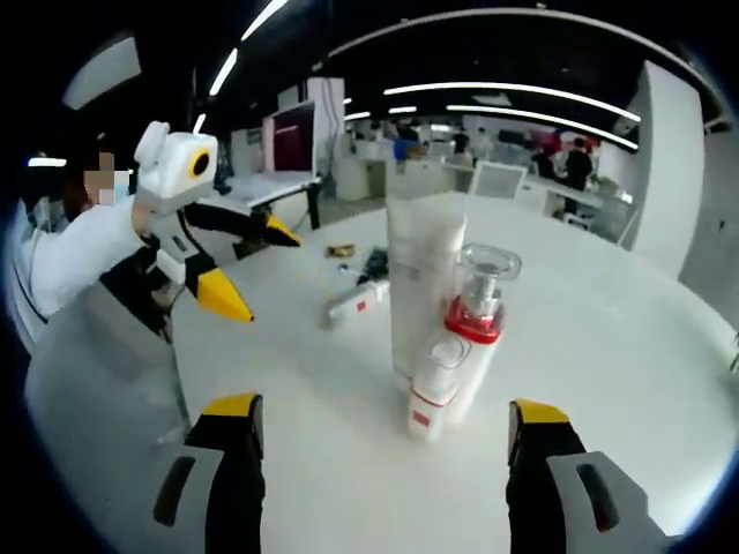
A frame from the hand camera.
(1) So how far away from us is the spot at pixel <532, 197> in this picture? Round it. Answer in a sentence.
Solution: The camera depth at the spot at pixel <532, 197> is 73in.
(2) Find the distance between the spot at pixel <562, 329> and the camera. Round it. Answer in a sentence.
Solution: From the viewpoint of this photo, the spot at pixel <562, 329> is 12in away.
(3) How much more distant than the spot at pixel <398, 464> is the spot at pixel <286, 305>? Round it. Answer in a sentence.
Solution: In this image, the spot at pixel <286, 305> is behind the spot at pixel <398, 464> by roughly 8in.
(4) Tell me the distance between the spot at pixel <398, 464> and the spot at pixel <562, 329>. Round it. Answer in a sentence.
Solution: Measured point to point, the spot at pixel <398, 464> and the spot at pixel <562, 329> are 12in apart.
(5) Could you estimate how far the spot at pixel <551, 260> is from the camera? Round it. Answer in a sentence.
Solution: The z-distance from the camera to the spot at pixel <551, 260> is 19in.
(6) Please compute the straight-line distance between the spot at pixel <532, 197> and the spot at pixel <395, 236>. Round it. Answer in a sentence.
Solution: Going straight from the spot at pixel <532, 197> to the spot at pixel <395, 236> covers 90in.
(7) Camera distance of the spot at pixel <395, 236>? Round it. Answer in a sentence.
Solution: The camera sees the spot at pixel <395, 236> at a depth of 6in.
(8) Next, the distance between the spot at pixel <304, 359> and the spot at pixel <286, 305>. Round it. Answer in a sentence.
Solution: The spot at pixel <304, 359> and the spot at pixel <286, 305> are 5in apart.
